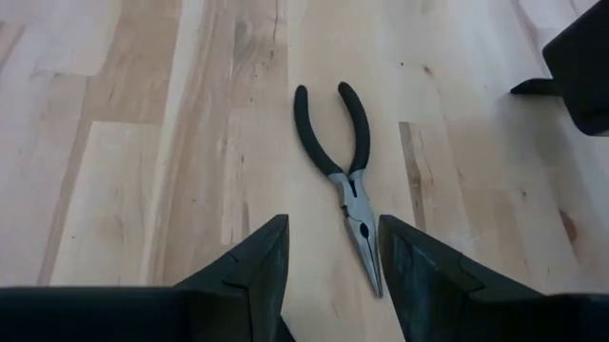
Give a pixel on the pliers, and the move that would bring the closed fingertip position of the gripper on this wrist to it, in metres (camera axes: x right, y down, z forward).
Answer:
[344,171], offset (0.018, -0.020, 0.116)

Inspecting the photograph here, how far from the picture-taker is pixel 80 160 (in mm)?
191

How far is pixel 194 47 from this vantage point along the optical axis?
9.47 inches

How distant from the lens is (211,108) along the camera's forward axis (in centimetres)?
22.3

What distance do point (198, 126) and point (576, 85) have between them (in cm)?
26.5

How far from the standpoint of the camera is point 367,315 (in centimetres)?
19.0

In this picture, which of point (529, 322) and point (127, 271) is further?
point (127, 271)

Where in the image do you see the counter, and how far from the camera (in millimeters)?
[133, 142], 202 millimeters

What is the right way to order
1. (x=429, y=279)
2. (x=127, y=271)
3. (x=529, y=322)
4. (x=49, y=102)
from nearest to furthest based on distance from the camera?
(x=529, y=322) → (x=429, y=279) → (x=127, y=271) → (x=49, y=102)

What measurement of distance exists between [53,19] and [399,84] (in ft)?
0.90

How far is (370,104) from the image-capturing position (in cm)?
25.4

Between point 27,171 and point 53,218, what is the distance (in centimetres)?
3.5

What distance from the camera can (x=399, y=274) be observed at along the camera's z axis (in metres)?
0.09

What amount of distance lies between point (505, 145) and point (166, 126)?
0.28 m

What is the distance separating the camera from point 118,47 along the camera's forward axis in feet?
0.74

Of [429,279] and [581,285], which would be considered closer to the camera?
[429,279]

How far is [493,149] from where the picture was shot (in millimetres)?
262

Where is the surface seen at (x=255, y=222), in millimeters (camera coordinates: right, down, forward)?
(-33, 32, 198)

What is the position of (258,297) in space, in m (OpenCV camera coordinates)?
(-0.010, 0.026, 0.064)
